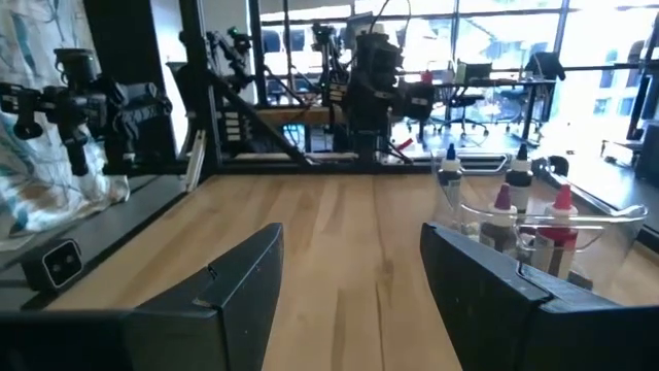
line length point (x=601, y=102) to the tray near (x=545, y=223) - 479 cm.
depth of point (x=253, y=316) - 8 cm.
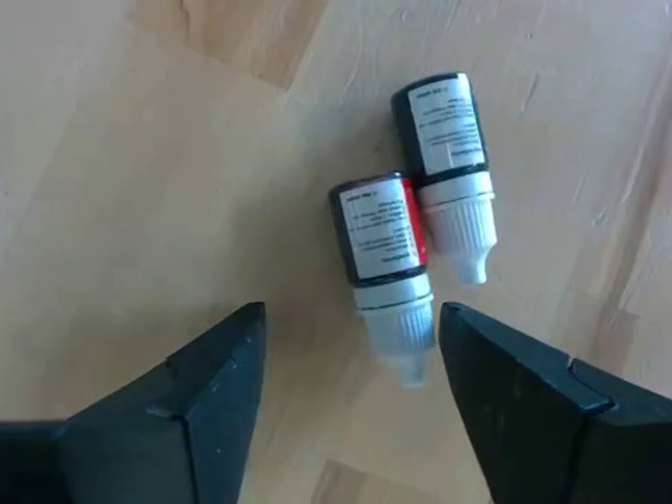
line length the red label near (x=381, y=238) to point (x=444, y=27) - 6 cm.
depth of point (x=604, y=249) - 13 cm.
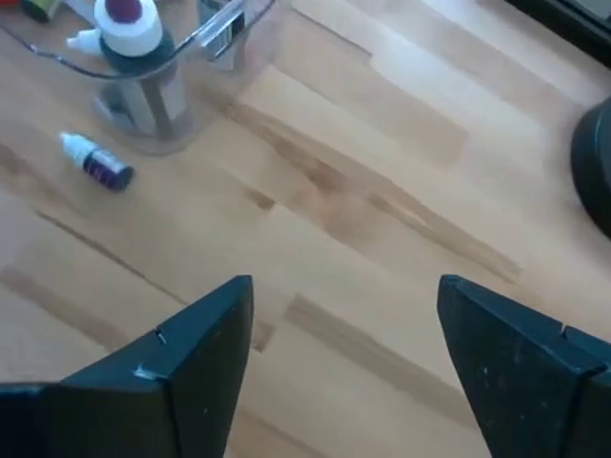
line length the stray purple bottle near (x=98, y=160) to point (x=354, y=303) - 18 cm.
depth of the stray purple bottle near (x=98, y=160) - 25 cm.
